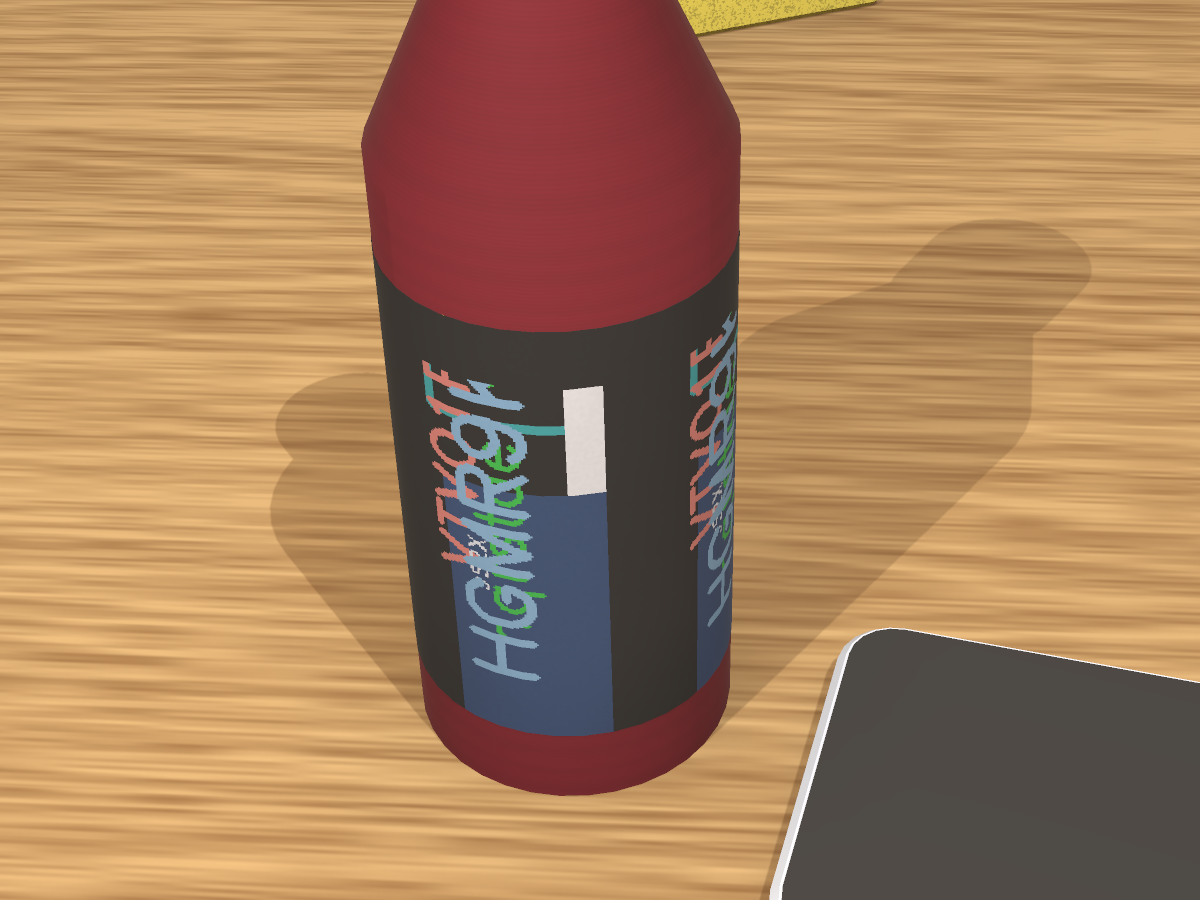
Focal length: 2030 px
Tell me how far it is between pixel 654,124 and pixel 1066,893. Measure in mm.
Answer: About 139 mm apart.
Guess how far pixel 654,124 is from the lens. Measure in mm.
Answer: I'd say 281 mm.
How far off is pixel 173,270 from pixel 936,37? Measure in mm.
Answer: It's about 223 mm.
